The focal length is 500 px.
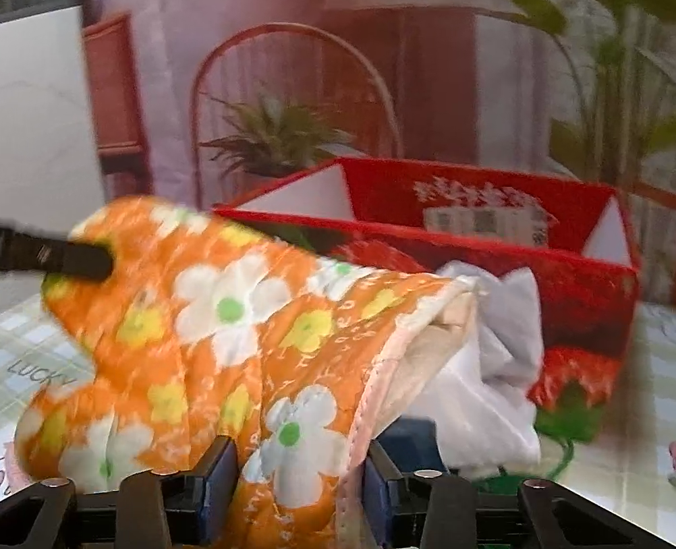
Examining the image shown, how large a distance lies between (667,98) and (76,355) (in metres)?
0.71

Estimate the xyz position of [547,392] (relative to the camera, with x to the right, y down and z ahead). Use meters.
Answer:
(0.141, 0.075, 0.309)

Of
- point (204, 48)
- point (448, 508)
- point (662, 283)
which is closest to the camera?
point (448, 508)

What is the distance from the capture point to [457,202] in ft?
1.72

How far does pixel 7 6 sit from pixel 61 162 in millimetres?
520

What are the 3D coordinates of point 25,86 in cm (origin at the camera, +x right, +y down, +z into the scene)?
(-75.8, -49.5, 101.8)

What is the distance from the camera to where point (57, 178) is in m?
1.13

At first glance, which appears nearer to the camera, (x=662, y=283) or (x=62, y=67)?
(x=662, y=283)

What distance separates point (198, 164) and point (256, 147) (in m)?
0.15

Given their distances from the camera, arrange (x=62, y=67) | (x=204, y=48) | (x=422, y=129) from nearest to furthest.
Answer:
1. (x=422, y=129)
2. (x=204, y=48)
3. (x=62, y=67)

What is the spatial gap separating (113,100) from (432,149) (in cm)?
71.7

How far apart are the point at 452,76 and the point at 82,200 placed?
0.98 m

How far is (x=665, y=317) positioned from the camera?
18.75 inches

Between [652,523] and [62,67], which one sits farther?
[62,67]

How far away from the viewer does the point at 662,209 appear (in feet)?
1.72

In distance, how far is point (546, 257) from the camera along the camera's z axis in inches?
11.02

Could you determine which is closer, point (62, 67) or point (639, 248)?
point (639, 248)

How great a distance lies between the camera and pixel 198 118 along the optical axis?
0.88 meters

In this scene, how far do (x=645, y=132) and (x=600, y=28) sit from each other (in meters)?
0.13

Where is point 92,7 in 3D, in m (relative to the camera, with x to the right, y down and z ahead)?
(-0.522, -0.614, 0.909)

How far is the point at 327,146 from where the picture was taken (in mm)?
765

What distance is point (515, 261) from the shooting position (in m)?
0.29

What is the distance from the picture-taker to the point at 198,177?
0.94 metres
